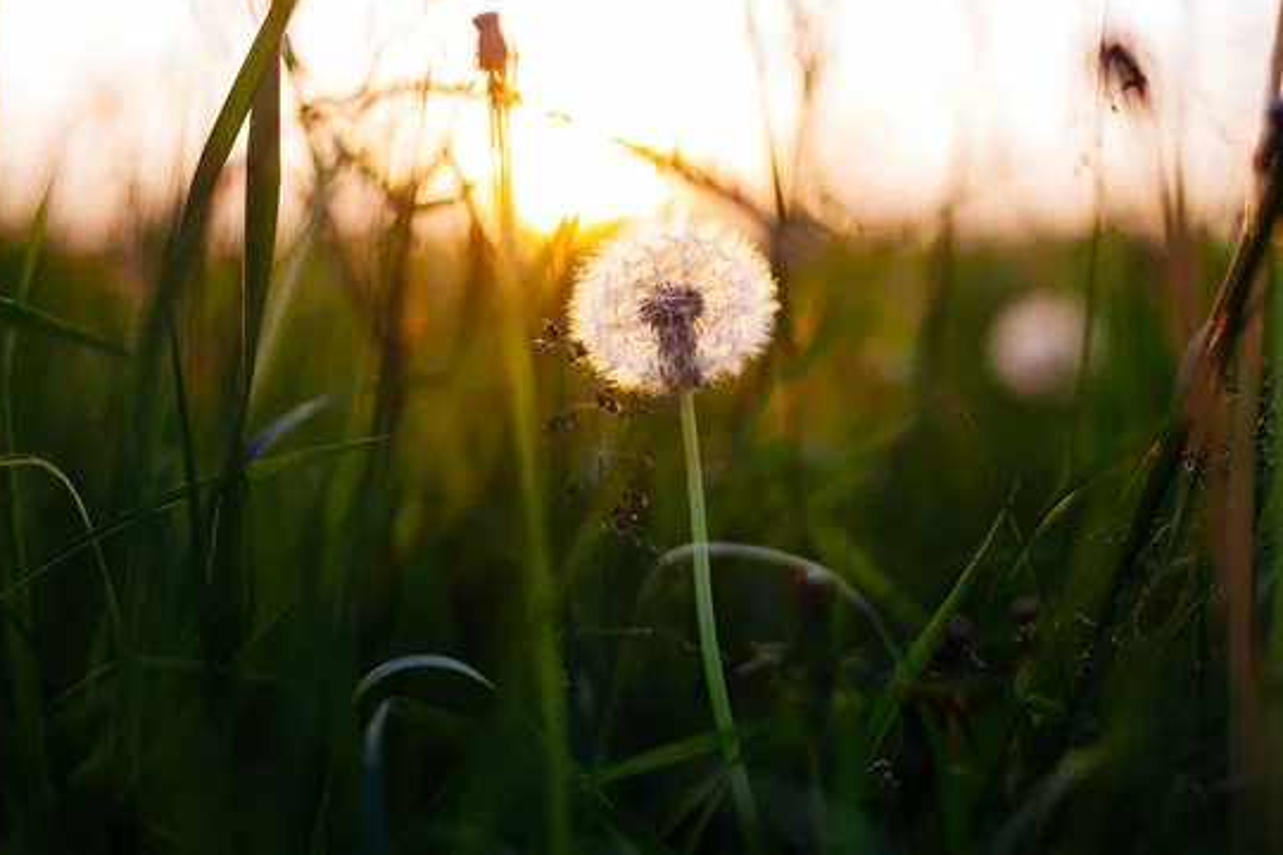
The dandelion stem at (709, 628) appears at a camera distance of 0.427 meters.
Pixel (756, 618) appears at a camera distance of 0.556 meters.
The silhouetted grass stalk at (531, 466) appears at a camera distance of 0.390 meters.
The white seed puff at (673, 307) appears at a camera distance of 0.530 meters.
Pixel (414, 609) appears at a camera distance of 0.485 meters.
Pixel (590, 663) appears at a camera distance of 0.509 meters.
